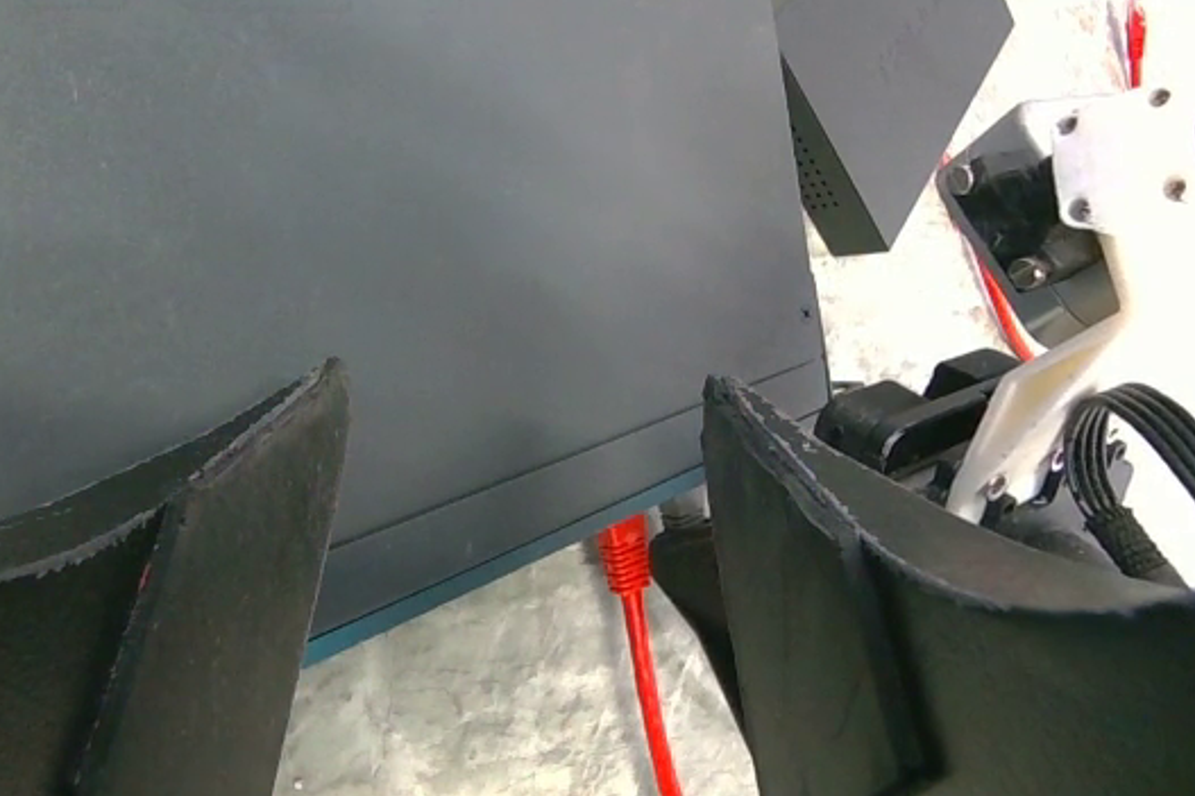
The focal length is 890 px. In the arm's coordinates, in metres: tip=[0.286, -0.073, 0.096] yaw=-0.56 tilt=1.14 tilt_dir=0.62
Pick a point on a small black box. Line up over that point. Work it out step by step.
Small black box: at (892, 17)
Where the gripper would land: (399, 388)
Offset right in the picture ≈ 0.213 m
Offset up in the picture ≈ 0.144 m
Picture right, in the arm's axes = (cos(yaw), sin(yaw)) = (cos(-0.56), sin(-0.56)) = (0.847, -0.531)
Picture up, in the arm's axes = (-sin(yaw), cos(yaw)) = (0.531, 0.847)
Move = offset right × picture right + offset up × picture up = 0.213 × (0.847, -0.531) + 0.144 × (0.531, 0.847) = (0.257, 0.009) m
Goal = tip + move = (0.286, -0.073) + (0.257, 0.009) = (0.543, -0.064) m
Length of the move = √(0.257² + 0.009²) = 0.257 m
Lined up to begin with (within 0.02 m)? 0.257 ≥ 0.02, so no
